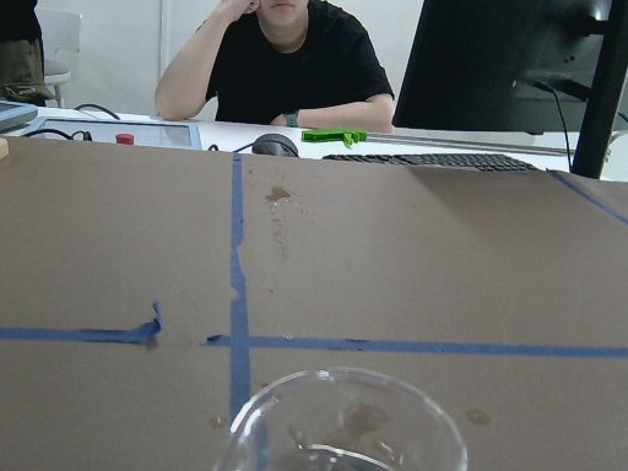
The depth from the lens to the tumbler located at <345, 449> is 22 cm.
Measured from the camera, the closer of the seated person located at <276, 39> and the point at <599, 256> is the point at <599, 256>.
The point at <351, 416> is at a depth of 24 cm.
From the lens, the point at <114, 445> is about 23 cm away.
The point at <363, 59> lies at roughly 138 cm from the camera.
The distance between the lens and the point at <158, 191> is 52 cm.
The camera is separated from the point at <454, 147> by 134 cm.
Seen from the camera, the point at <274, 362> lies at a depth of 30 cm.
